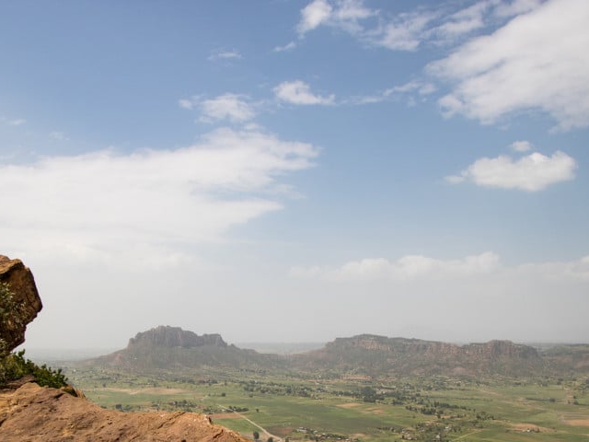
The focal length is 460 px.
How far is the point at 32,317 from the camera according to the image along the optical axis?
1206 cm

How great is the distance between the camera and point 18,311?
11305 mm

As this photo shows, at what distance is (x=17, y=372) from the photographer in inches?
362

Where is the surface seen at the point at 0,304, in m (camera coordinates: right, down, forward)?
(-6.95, 1.92, 9.99)

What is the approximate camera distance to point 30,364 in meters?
10.3

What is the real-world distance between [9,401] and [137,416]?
8.48 ft

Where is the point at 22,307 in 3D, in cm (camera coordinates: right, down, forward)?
(-724, 223, 1129)

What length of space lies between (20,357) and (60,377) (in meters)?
1.15

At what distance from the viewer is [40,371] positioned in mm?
10259

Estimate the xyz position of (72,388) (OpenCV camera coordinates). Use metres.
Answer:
(-4.99, 3.64, 9.58)

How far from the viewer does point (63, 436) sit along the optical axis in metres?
6.01

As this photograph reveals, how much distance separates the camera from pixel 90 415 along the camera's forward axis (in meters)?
6.59

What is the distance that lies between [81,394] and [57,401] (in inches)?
129

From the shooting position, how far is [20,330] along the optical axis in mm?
11303

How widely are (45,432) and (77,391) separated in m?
4.10

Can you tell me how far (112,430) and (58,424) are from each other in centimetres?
94

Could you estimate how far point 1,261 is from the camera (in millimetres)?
12302

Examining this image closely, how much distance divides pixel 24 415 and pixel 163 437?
2.59m
